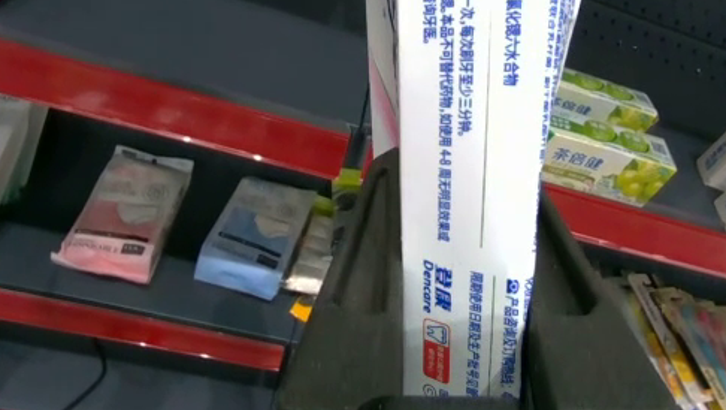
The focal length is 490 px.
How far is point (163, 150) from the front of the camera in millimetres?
821

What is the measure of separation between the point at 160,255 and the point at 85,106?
394 mm

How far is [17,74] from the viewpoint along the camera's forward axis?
373mm

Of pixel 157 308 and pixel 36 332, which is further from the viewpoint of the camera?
pixel 36 332

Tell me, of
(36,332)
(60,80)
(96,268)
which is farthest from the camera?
(36,332)

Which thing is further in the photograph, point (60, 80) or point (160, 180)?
point (160, 180)

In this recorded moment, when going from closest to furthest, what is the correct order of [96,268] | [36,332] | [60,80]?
[60,80] → [96,268] → [36,332]

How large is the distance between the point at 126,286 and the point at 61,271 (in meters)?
0.08

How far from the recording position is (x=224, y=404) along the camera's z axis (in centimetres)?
99.4

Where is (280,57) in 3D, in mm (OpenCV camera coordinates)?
(-71, -128, 427)

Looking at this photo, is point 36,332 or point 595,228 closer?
point 595,228

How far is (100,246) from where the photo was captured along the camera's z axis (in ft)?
2.31

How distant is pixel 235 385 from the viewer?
3.320 feet

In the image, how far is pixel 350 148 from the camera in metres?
0.40

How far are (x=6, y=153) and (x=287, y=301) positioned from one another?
1.397 feet

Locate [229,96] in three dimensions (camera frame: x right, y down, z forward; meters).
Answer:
(-0.102, -0.084, 0.385)

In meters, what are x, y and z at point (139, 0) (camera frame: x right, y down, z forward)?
(-0.191, -0.177, 0.431)

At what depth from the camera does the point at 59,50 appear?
0.37 m

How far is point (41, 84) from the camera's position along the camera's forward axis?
1.236 feet

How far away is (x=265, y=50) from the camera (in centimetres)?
43.1

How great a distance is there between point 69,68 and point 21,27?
0.157 ft

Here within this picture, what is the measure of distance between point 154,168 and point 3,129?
188mm

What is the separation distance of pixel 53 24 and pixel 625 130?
0.47m
